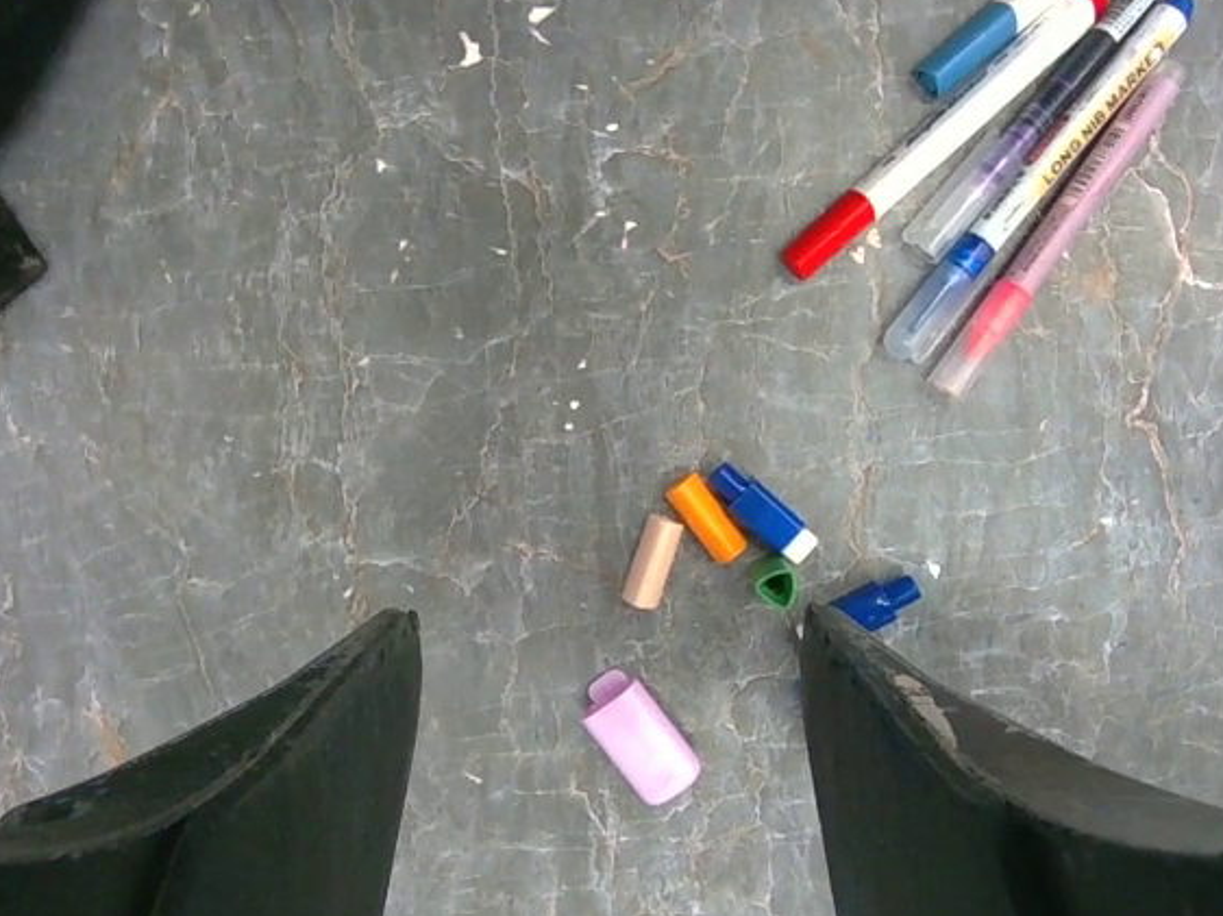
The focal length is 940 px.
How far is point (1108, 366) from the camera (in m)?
0.303
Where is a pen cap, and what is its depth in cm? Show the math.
Pixel: (706, 516)
Edges: (679, 481), (735, 556)
Apparent span = √((735 - 679)² + (556 - 481)²) = 94 px
Real span ≈ 3.1 cm
Distance = focal length × real span / apparent span = 940 × 3.1 / 94 = 31.0 cm
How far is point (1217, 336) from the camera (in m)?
0.300
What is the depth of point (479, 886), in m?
0.338
